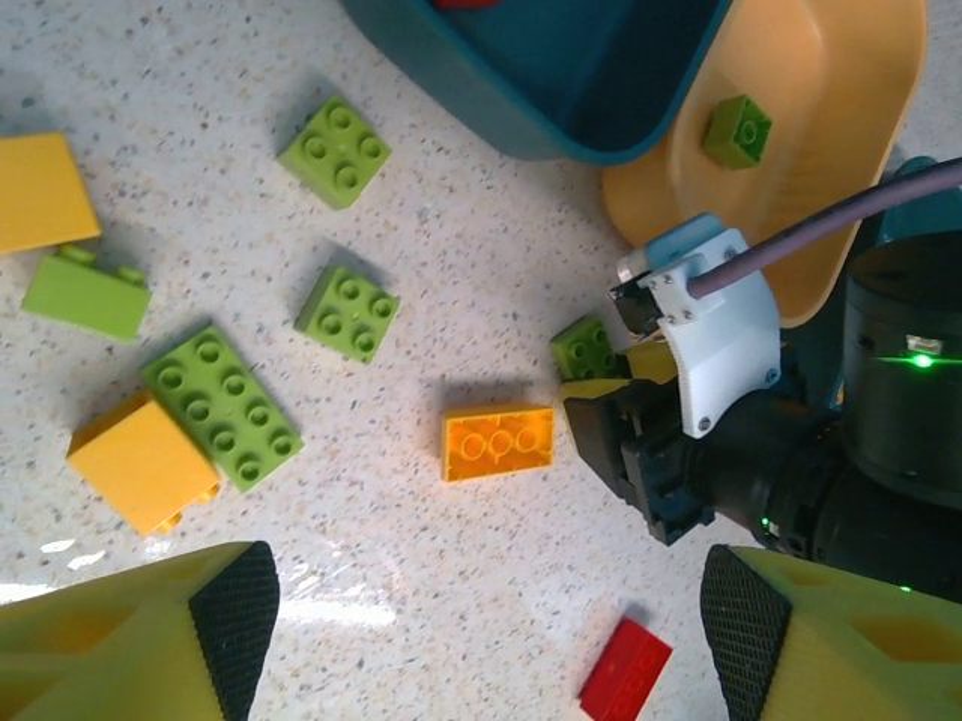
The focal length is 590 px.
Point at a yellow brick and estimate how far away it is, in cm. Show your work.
Position in the image: (45, 206)
Edges: (39, 136), (50, 243)
Span in the image = sqrt((50 - 39)**2 + (243 - 136)**2) = 108 px
Actual span ~ 3.2 cm
Distance = focal length * actual span / span in the image = 590 * 3.2 / 108 = 17.5 cm
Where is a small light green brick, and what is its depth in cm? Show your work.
Position in the image: (349, 314)
Edges: (311, 294), (386, 333)
Span in the image = sqrt((386 - 311)**2 + (333 - 294)**2) = 85 px
Actual span ~ 3.5 cm
Distance = focal length * actual span / span in the image = 590 * 3.5 / 85 = 24.3 cm
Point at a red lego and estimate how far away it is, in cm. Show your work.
Position in the image: (620, 684)
Edges: (598, 662), (649, 691)
Span in the image = sqrt((649 - 598)**2 + (691 - 662)**2) = 59 px
Actual span ~ 3.7 cm
Distance = focal length * actual span / span in the image = 590 * 3.7 / 59 = 37.0 cm
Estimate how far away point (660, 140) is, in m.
0.269
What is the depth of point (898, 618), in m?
0.068
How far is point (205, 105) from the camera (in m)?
0.222
